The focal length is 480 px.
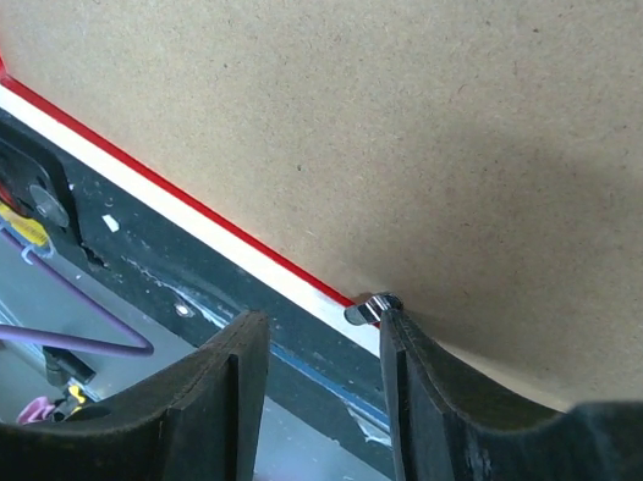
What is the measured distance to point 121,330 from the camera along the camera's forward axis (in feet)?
1.242

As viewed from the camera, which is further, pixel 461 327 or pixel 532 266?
pixel 461 327

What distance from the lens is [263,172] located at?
148 millimetres

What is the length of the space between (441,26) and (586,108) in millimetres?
30

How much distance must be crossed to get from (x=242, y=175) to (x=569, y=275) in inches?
3.90

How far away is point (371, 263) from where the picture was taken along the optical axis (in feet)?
0.474

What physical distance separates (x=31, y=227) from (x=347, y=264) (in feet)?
0.984

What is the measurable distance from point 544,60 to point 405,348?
2.51 inches

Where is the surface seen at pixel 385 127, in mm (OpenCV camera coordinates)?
(15, -26, 112)

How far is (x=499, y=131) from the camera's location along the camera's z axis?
96 mm

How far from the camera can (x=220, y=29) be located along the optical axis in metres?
0.123

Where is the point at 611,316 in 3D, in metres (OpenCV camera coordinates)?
(0.067, 0.018, 0.107)

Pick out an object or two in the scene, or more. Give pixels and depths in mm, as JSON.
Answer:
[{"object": "board", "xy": [378, 110], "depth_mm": 110}]

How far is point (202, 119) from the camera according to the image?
0.149 metres

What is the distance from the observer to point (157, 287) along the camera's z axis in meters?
0.293

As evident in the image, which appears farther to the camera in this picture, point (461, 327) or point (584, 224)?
point (461, 327)

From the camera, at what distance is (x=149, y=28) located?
0.455ft

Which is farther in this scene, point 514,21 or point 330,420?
point 330,420
